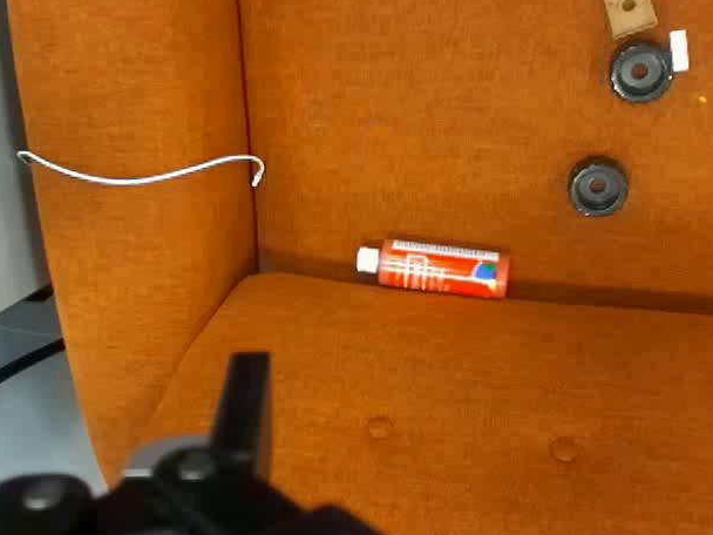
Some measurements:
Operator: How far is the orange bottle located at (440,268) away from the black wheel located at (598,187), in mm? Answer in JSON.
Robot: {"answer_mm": 189}
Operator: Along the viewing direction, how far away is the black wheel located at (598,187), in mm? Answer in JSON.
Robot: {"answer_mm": 907}
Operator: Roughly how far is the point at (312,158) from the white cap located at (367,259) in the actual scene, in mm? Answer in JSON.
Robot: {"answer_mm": 131}
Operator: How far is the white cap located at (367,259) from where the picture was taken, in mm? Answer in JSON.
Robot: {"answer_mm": 988}
